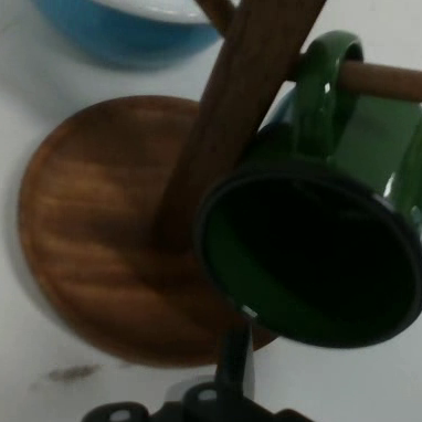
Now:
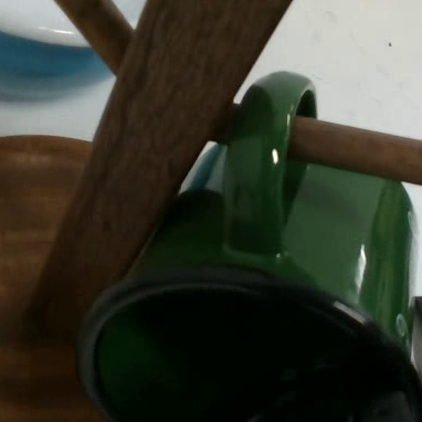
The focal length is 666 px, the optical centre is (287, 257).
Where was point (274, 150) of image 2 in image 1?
[327, 83]
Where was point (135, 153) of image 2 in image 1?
[235, 91]
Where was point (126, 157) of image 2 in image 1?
[229, 95]
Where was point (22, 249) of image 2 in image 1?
[145, 181]
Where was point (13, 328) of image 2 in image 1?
[141, 237]
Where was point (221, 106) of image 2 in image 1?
[292, 55]
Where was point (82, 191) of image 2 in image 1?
[198, 123]
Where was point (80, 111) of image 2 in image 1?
[182, 76]
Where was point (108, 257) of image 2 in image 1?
[214, 174]
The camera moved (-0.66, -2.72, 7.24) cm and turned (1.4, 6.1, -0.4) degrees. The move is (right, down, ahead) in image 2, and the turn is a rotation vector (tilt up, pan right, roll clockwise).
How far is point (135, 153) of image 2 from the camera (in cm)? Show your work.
Same point in image 1: (235, 91)
Lens distortion: small
Without the rotation = (235, 91) rotated by (-1.4, -6.1, 0.4) degrees = (164, 105)
Disparity in y = 105 - 153 = -48 px
Pixels from centre = 105 - 257 = -152 px
Depth = (focal length * move down - pixels from centre * move ahead) / disparity = (666 * (-2.72) - (-152) * 7.24) / (-48) = (-1811.52 - (-1100.48)) / (-48) = -711.04 / (-48) = 14.8 cm
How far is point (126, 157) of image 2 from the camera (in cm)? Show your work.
Same point in image 1: (229, 95)
Lens distortion: small
Without the rotation = (229, 95) rotated by (-1.4, -6.1, 0.4) degrees = (158, 109)
Disparity in y = 109 - 157 = -48 px
Pixels from centre = 109 - 257 = -148 px
Depth = (focal length * move down - pixels from centre * move ahead) / disparity = (666 * (-2.72) - (-148) * 7.24) / (-48) = (-1811.52 - (-1071.52)) / (-48) = -740 / (-48) = 15.4 cm
